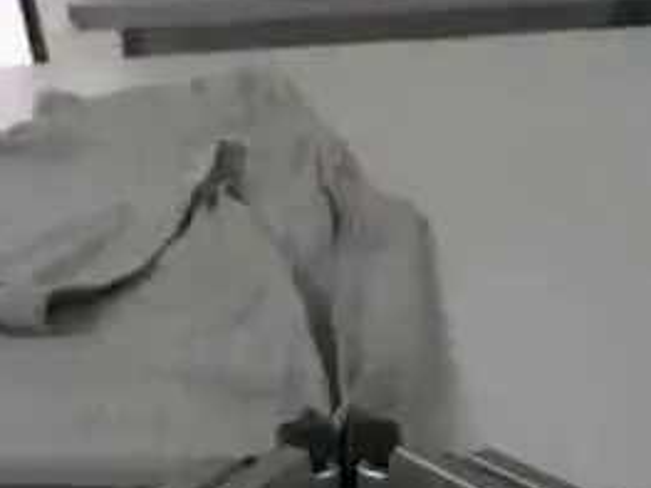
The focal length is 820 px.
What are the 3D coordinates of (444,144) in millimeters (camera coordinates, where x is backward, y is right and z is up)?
(-468, 67, 56)

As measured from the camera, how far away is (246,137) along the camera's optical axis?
0.465 meters

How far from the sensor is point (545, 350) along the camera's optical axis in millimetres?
292

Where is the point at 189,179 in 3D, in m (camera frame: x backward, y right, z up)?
(-0.410, -0.068, 0.032)

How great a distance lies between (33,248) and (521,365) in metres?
0.218

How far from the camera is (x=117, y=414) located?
0.261m

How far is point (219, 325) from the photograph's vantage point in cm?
30.4

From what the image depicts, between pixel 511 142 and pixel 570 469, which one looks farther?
pixel 511 142

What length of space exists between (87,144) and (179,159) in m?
0.074

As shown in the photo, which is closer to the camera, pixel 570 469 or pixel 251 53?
pixel 570 469

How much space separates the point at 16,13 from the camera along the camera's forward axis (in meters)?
1.794

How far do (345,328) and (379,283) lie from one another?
3.1 cm

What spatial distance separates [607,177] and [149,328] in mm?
244

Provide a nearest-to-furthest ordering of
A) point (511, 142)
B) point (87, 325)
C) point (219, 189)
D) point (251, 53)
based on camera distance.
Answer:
point (87, 325) → point (219, 189) → point (511, 142) → point (251, 53)

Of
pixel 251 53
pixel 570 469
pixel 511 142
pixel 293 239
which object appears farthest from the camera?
pixel 251 53

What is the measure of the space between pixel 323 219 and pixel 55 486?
0.542 feet

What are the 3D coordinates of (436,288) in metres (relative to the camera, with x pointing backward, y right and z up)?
(-0.331, 0.045, -0.018)

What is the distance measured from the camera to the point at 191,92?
1.760 ft

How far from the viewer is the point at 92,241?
1.197 feet

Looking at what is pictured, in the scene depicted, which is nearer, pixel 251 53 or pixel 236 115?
pixel 236 115

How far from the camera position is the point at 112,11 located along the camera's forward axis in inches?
45.82

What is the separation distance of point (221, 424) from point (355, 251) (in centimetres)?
11.5

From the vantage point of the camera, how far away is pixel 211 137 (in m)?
0.474
